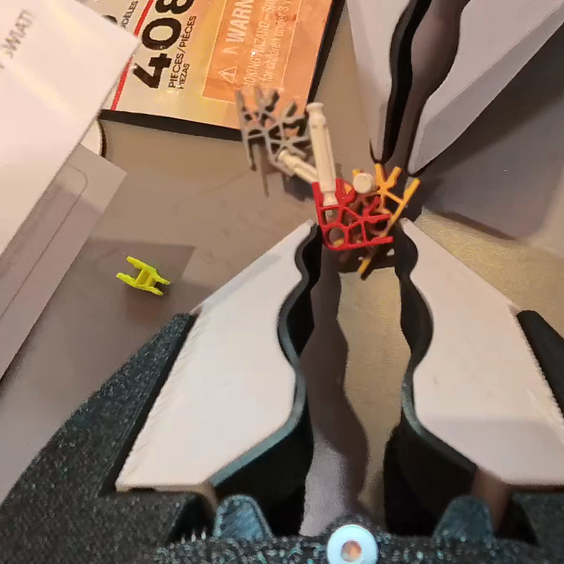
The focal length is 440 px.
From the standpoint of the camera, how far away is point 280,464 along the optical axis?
71 millimetres

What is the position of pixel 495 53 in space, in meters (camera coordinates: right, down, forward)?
(0.055, -0.059, 0.103)

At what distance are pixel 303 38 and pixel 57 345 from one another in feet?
0.514

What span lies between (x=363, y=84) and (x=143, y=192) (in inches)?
4.19

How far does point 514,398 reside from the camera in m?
0.069

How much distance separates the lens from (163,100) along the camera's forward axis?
192 mm

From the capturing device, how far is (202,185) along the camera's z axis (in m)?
0.188

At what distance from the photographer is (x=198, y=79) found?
186mm

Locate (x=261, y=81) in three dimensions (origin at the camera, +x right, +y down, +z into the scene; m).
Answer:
(-0.006, -0.081, 0.178)

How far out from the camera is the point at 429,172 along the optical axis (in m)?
0.155

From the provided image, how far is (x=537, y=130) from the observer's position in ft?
0.471

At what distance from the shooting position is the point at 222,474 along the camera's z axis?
0.067 metres

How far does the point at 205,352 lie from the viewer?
8.9 cm

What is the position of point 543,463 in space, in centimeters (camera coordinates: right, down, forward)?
(3.9, 2.7, 5.9)
